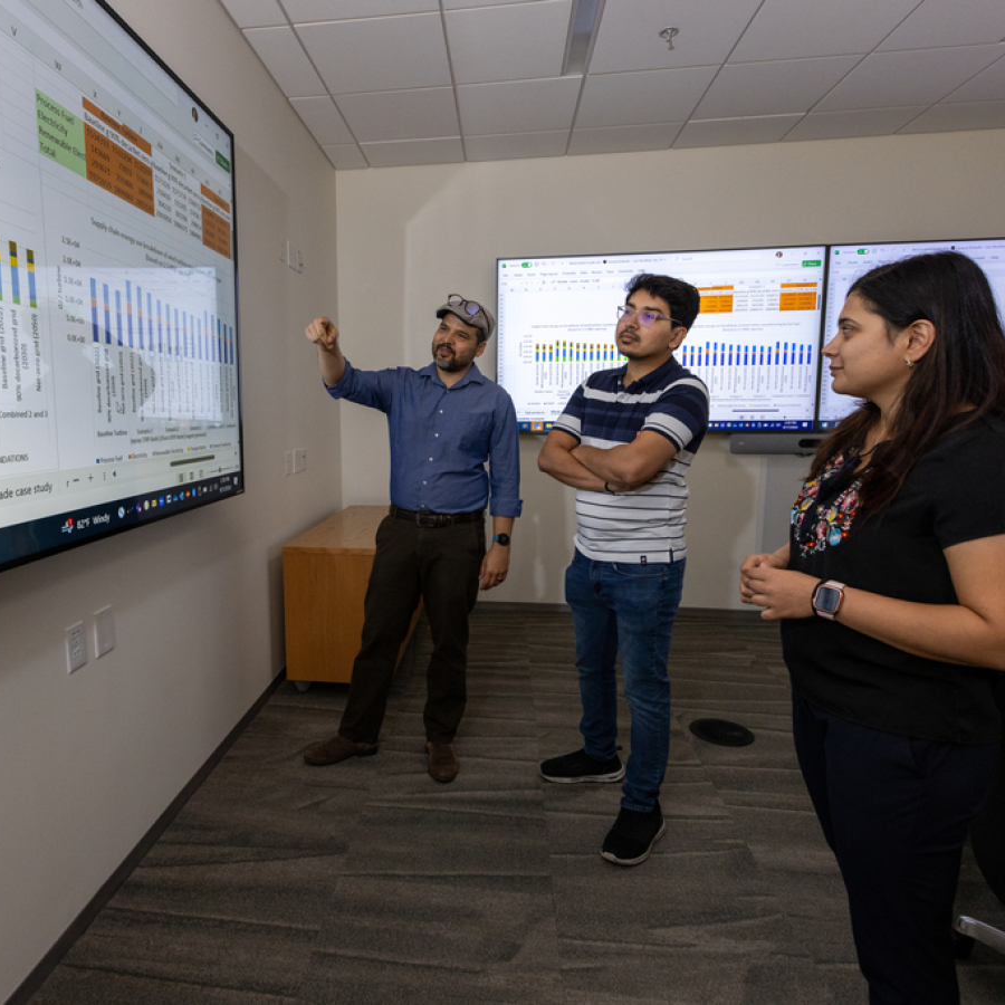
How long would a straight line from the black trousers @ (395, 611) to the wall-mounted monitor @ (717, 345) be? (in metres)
2.392 metres
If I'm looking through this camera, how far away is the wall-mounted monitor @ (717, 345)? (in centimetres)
407.2 centimetres
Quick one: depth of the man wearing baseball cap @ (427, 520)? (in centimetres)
271.4 centimetres
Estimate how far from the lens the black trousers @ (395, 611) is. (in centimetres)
277.3 centimetres
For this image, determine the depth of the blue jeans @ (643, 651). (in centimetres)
229.5 centimetres
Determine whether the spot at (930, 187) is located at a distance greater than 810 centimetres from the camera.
no
